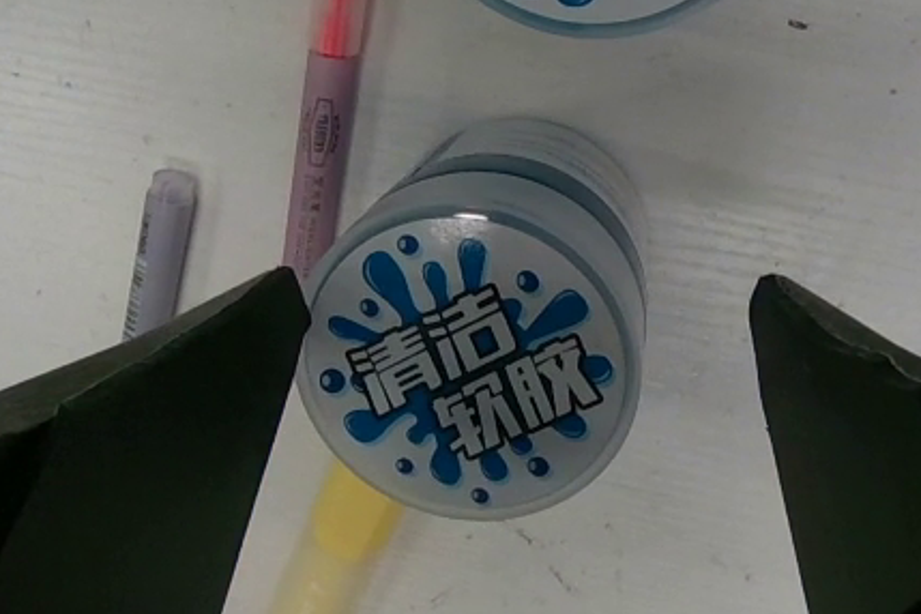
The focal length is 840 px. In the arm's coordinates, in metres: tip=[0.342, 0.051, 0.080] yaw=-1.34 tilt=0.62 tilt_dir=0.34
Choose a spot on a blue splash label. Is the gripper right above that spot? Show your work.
Blue splash label: at (481, 366)
Where the gripper would land: (525, 290)
Error right in the picture ≈ -0.006 m
Error up in the picture ≈ -0.010 m
Picture right, in the arm's axes = (cos(yaw), sin(yaw)) = (cos(-1.34), sin(-1.34)) = (0.229, -0.973)
Picture up, in the arm's axes = (-sin(yaw), cos(yaw)) = (0.973, 0.229)
Move = error right × picture right + error up × picture up = -0.006 × (0.229, -0.973) + (-0.010) × (0.973, 0.229) = (-0.011, 0.004) m
New position = tip + move = (0.342, 0.051) + (-0.011, 0.004) = (0.331, 0.055) m
Distance to move = √((-0.011)² + 0.004²) = 0.012 m
Lined up (within 0.02 m)? 0.012 < 0.02, so yes
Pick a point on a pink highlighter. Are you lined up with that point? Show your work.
Pink highlighter: at (329, 99)
Where the gripper would land: (525, 290)
Error right in the picture ≈ -0.056 m
Error up in the picture ≈ 0.023 m
Picture right, in the arm's axes = (cos(yaw), sin(yaw)) = (cos(-1.34), sin(-1.34)) = (0.229, -0.973)
Picture up, in the arm's axes = (-sin(yaw), cos(yaw)) = (0.973, 0.229)
Move = error right × picture right + error up × picture up = -0.056 × (0.229, -0.973) + 0.023 × (0.973, 0.229) = (0.010, 0.060) m
New position = tip + move = (0.342, 0.051) + (0.010, 0.060) = (0.352, 0.111) m
Distance to move = √(0.010² + 0.060²) = 0.061 m
Lined up (within 0.02 m)? 0.061 ≥ 0.02, so no
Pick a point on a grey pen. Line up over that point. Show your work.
Grey pen: at (153, 250)
Where the gripper would land: (525, 290)
Error right in the picture ≈ -0.109 m
Error up in the picture ≈ -0.019 m (measured parallel to the ground, though from here the point appears above the landing spot)
Picture right, in the arm's axes = (cos(yaw), sin(yaw)) = (cos(-1.34), sin(-1.34)) = (0.229, -0.973)
Picture up, in the arm's axes = (-sin(yaw), cos(yaw)) = (0.973, 0.229)
Move = error right × picture right + error up × picture up = -0.109 × (0.229, -0.973) + (-0.019) × (0.973, 0.229) = (-0.043, 0.102) m
New position = tip + move = (0.342, 0.051) + (-0.043, 0.102) = (0.299, 0.153) m
Distance to move = √((-0.043)² + 0.102²) = 0.111 m
Lined up already (within 0.02 m)? 0.111 ≥ 0.02, so no
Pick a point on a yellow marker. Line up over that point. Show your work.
Yellow marker: at (325, 582)
Where the gripper would land: (525, 290)
Error right in the picture ≈ -0.068 m
Error up in the picture ≈ -0.118 m
Picture right, in the arm's axes = (cos(yaw), sin(yaw)) = (cos(-1.34), sin(-1.34)) = (0.229, -0.973)
Picture up, in the arm's axes = (-sin(yaw), cos(yaw)) = (0.973, 0.229)
Move = error right × picture right + error up × picture up = -0.068 × (0.229, -0.973) + (-0.118) × (0.973, 0.229) = (-0.130, 0.039) m
New position = tip + move = (0.342, 0.051) + (-0.130, 0.039) = (0.212, 0.090) m
Distance to move = √((-0.130)² + 0.039²) = 0.136 m
Lined up already (within 0.02 m)? 0.136 ≥ 0.02, so no
